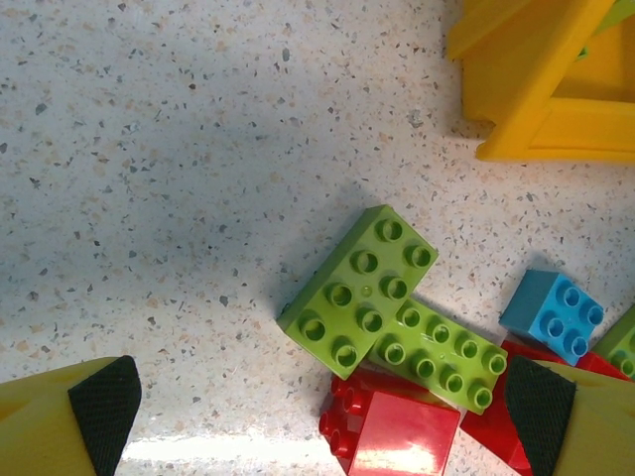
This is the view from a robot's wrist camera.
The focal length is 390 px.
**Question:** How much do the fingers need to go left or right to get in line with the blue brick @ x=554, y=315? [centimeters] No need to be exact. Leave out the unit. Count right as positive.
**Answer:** +10

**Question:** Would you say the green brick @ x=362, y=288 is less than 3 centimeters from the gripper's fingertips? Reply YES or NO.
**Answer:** NO

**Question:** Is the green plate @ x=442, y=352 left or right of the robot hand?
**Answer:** right

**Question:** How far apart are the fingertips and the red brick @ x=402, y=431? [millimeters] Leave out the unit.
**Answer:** 65

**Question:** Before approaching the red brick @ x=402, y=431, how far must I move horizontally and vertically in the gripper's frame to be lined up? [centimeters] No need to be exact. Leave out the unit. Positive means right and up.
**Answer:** [+3, -5]

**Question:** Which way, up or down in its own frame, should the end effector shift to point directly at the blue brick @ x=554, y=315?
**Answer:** down

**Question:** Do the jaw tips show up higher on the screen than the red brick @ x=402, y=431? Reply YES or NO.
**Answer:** YES

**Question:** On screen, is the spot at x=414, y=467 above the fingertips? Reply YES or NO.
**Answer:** NO

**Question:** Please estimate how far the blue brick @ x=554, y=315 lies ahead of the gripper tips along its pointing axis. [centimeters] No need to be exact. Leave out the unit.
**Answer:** 7

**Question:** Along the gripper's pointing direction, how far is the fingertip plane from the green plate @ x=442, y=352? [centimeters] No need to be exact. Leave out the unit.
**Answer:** 6

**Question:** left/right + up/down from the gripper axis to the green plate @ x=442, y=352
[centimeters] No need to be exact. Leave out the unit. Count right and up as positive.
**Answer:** [+5, -5]

